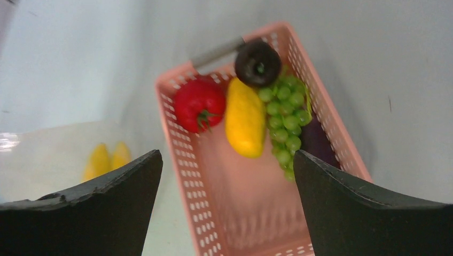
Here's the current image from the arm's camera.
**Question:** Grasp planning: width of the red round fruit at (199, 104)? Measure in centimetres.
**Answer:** 7.8cm

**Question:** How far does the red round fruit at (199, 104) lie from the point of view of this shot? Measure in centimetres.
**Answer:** 32.5cm

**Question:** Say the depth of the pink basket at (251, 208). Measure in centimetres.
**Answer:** 33.4cm

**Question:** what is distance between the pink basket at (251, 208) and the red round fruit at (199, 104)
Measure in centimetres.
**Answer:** 16.9cm

